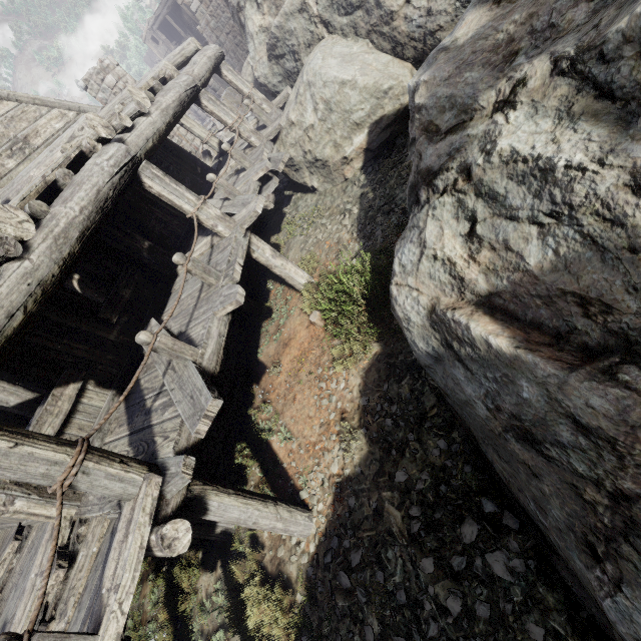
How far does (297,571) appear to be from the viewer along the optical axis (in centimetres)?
456

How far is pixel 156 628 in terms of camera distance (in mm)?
6168

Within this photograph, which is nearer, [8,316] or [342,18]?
[8,316]

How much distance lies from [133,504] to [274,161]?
7.73 m

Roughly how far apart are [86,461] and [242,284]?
21.5ft

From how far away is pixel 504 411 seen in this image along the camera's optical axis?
2.42 m

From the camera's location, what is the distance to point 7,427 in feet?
9.83

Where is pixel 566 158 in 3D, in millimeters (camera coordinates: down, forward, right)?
(-913, 1810, 1388)

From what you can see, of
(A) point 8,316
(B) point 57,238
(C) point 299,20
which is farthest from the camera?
(C) point 299,20

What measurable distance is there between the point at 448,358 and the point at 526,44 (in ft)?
7.90

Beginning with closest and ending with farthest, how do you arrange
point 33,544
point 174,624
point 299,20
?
point 33,544, point 174,624, point 299,20

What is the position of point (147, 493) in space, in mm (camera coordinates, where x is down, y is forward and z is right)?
(1758, 3262, -1758)

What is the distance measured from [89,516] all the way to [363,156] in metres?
8.57

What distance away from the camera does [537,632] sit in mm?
2686

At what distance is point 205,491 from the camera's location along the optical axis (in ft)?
12.4

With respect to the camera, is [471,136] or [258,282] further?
[258,282]

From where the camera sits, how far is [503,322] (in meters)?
2.36

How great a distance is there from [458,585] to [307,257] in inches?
255

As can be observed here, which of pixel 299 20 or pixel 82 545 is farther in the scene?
pixel 299 20

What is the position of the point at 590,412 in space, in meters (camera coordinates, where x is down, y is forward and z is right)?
(0.50, 1.77, 1.49)

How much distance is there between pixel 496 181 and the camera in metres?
2.29

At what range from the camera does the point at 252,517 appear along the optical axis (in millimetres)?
4082

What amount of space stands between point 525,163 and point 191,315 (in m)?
4.90
